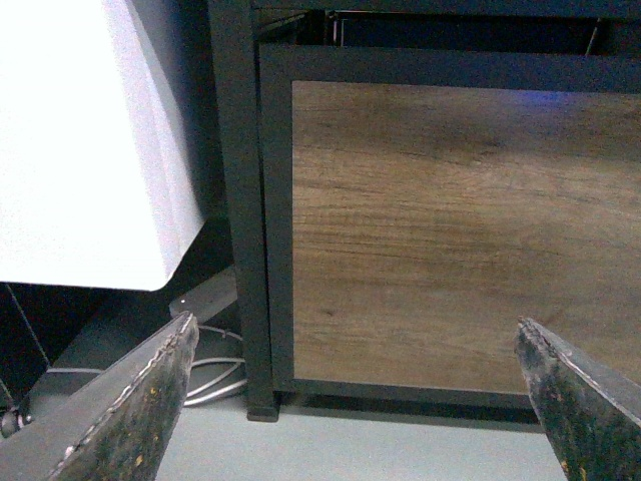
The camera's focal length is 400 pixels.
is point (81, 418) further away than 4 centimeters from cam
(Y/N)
Y

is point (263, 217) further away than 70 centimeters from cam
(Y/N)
N

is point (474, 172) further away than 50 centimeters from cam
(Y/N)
N

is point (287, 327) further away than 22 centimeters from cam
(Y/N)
Y

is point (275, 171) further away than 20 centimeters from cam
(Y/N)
Y

